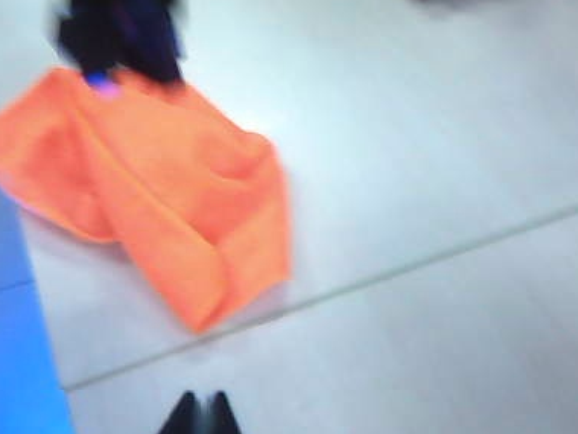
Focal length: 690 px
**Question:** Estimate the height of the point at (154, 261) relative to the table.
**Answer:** 2.5cm

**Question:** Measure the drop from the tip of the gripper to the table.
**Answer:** 31.2cm

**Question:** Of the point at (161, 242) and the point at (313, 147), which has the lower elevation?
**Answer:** The point at (313, 147)

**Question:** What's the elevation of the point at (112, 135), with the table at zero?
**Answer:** 3.6cm

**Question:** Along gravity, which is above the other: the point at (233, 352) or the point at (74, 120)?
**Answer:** The point at (74, 120)

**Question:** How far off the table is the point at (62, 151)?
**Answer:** 2.3cm

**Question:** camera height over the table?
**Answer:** 41.1cm

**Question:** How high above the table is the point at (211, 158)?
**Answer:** 3.4cm

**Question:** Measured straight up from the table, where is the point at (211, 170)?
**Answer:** 3.3cm

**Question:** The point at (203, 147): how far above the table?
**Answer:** 3.7cm

